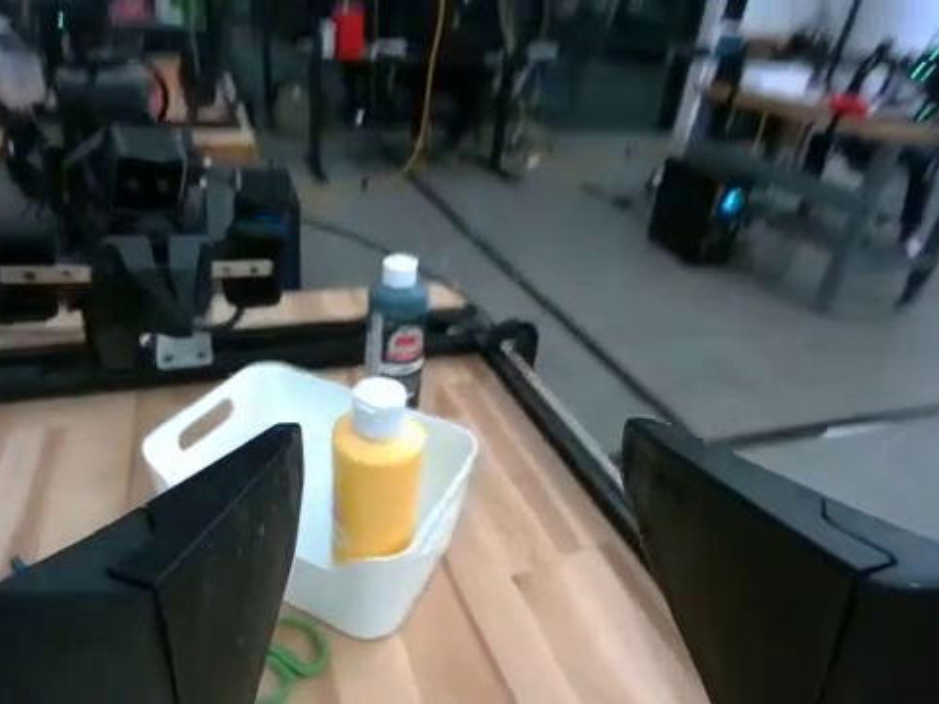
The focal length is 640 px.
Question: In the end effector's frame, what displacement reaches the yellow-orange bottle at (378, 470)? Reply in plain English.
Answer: Roughly 3.1 centimeters to the left, 11.5 centimeters down and 18.8 centimeters forward.

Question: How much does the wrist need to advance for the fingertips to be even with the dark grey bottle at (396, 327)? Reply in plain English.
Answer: I'd say 39.2 centimeters.

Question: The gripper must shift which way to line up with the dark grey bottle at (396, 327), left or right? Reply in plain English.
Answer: My answer: left.

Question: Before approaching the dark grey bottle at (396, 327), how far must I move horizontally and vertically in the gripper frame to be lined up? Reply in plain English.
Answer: The in-plane displacement from the gripper axis to the dark grey bottle at (396, 327) amounts to 3.0 centimeters to the left and 10.6 centimeters down.

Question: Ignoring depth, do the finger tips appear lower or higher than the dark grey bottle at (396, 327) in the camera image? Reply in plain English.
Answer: The finger tips are lower in the camera image.

